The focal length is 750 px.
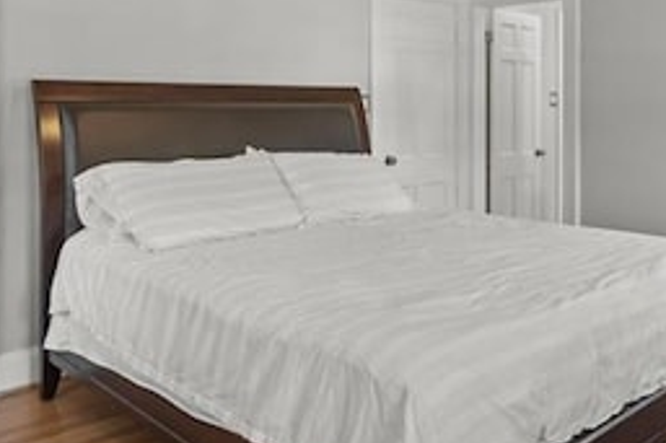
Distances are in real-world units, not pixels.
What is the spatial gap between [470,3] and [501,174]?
1389mm

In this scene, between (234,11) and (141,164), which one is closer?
(141,164)

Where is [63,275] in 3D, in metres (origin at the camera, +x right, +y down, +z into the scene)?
(-1.15, 0.22, 3.26)

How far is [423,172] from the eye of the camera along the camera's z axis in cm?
539

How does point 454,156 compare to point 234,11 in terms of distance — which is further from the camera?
point 454,156

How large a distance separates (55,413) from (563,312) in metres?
2.28

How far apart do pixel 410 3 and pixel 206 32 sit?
174 centimetres

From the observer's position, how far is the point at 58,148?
134 inches

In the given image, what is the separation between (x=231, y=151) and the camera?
3934 mm

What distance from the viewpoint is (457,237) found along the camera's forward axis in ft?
10.5

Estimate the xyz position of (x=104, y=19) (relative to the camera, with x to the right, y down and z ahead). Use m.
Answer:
(-1.15, -1.03, 3.67)

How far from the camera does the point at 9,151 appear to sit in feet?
11.3

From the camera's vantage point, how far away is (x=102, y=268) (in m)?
2.97

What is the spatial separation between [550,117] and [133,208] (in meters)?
4.33

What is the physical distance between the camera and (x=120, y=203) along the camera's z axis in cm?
314

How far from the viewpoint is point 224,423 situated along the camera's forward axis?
7.52ft

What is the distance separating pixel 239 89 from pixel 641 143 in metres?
2.56

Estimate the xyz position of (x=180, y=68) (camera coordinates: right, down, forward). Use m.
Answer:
(-0.83, -0.84, 3.99)

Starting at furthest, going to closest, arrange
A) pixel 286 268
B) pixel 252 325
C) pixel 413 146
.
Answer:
pixel 413 146
pixel 286 268
pixel 252 325

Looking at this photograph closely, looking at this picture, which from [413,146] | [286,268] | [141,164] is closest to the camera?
[286,268]

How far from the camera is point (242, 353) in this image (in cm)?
220

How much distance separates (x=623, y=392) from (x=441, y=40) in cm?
364

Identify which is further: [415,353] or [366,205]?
[366,205]
